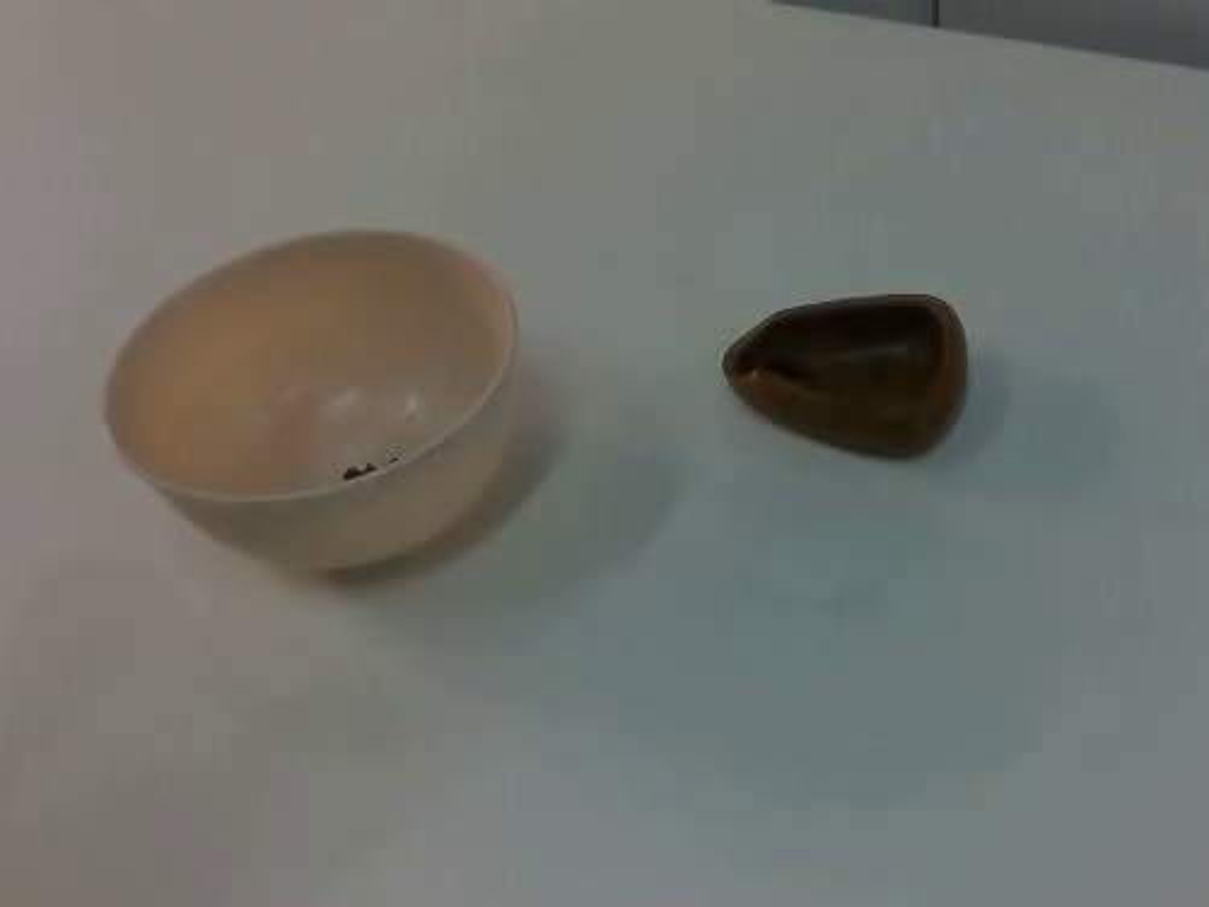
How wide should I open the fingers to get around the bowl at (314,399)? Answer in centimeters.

14.1 centimetres

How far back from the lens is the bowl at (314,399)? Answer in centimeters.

58.8 centimetres

